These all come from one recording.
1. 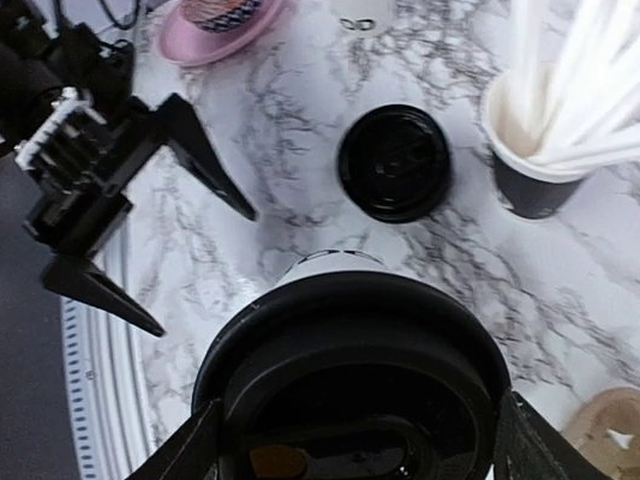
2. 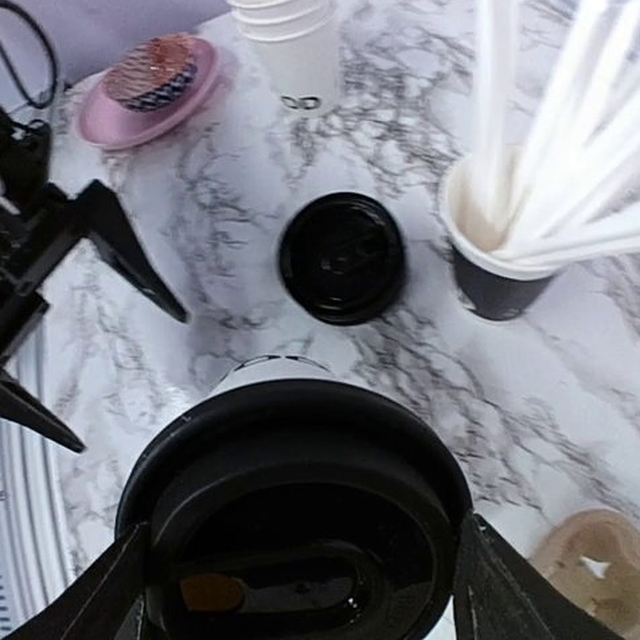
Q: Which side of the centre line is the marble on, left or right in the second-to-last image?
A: right
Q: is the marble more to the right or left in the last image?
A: right
